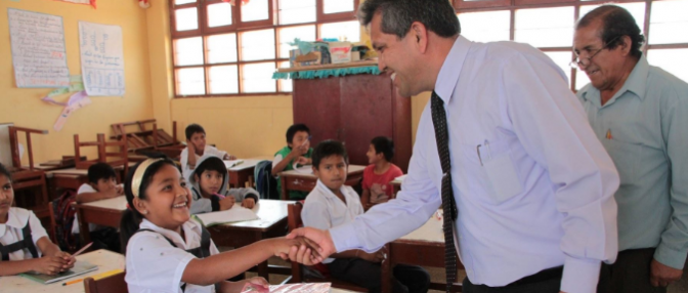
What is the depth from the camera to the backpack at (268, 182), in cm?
440.6
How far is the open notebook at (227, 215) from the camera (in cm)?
260.2
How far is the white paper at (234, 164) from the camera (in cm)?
483.6
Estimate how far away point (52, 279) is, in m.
1.779
